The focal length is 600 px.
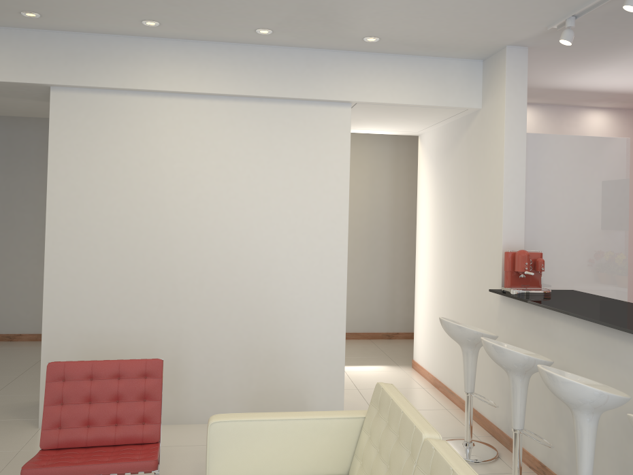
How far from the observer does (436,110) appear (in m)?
5.45

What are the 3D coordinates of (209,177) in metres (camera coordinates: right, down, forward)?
(-0.90, -0.51, 5.08)

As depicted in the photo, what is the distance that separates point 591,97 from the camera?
22.0ft

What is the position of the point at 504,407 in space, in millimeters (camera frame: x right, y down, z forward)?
(1485, 1342, 4802)

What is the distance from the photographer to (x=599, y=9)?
3.94 metres

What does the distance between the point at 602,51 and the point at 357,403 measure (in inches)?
150

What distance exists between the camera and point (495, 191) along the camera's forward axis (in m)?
4.99

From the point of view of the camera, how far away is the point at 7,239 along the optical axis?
813 centimetres

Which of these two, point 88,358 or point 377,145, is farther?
point 377,145

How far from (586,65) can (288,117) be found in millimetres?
2745

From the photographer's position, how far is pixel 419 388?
636 cm

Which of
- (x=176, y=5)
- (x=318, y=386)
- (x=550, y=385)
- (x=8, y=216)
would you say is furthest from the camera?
(x=8, y=216)

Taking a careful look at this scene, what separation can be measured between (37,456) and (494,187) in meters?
3.81

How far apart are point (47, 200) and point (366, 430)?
3.30 meters

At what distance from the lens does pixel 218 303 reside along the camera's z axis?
5128mm

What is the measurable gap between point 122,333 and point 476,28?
12.1ft

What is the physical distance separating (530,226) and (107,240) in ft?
11.6

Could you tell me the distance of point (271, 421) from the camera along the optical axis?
10.0 feet

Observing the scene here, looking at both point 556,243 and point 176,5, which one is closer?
point 176,5

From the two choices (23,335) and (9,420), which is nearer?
(9,420)

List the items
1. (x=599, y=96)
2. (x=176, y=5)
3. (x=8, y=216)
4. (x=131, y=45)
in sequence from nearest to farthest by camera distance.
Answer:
(x=176, y=5) < (x=131, y=45) < (x=599, y=96) < (x=8, y=216)

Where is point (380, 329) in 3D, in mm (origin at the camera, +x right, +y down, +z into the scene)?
(931, 1335, 8875)

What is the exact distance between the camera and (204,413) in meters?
5.14
